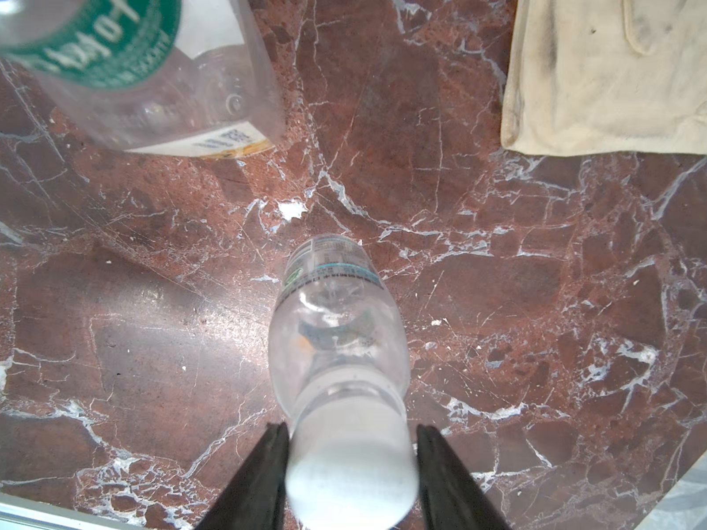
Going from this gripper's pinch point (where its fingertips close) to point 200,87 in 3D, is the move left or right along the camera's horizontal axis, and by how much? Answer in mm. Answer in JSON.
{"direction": "left", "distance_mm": 42}

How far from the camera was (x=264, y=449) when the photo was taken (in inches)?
3.16

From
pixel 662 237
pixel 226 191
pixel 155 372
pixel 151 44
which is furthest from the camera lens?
pixel 662 237

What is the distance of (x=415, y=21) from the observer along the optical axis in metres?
0.20

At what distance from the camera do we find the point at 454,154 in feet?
0.76

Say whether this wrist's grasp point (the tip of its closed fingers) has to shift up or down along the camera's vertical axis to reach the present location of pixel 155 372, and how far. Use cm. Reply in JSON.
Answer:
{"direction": "down", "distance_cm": 3.5}

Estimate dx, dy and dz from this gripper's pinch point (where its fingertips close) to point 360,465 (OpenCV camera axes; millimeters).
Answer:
(2, -4, -19)

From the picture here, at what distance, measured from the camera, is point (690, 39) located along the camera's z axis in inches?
8.84

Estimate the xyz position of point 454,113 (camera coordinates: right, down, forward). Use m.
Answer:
(0.075, -0.105, 0.225)

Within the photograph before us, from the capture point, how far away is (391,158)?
0.23 m

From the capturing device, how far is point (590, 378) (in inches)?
12.33

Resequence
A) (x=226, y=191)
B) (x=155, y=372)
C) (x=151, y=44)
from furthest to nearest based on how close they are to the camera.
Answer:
(x=155, y=372) > (x=226, y=191) > (x=151, y=44)

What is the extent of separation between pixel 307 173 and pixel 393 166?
0.215 feet

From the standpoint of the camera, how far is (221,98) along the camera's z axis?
0.09 m

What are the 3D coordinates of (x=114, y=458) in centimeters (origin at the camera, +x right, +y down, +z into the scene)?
(-22.0, 16.6, 27.0)

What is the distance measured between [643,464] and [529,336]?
25.2cm

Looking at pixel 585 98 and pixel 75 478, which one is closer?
pixel 585 98

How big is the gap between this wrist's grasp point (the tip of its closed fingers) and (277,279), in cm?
16.5

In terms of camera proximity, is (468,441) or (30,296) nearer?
(30,296)

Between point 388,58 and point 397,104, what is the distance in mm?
28

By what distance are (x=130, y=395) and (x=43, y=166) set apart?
0.582ft

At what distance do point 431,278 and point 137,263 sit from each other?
235 mm

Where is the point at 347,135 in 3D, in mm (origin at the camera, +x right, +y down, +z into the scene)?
(-5, -88, 219)

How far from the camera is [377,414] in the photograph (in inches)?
3.21

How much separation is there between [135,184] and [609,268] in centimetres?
40.2

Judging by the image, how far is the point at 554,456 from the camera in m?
0.34

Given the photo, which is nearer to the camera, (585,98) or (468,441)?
(585,98)
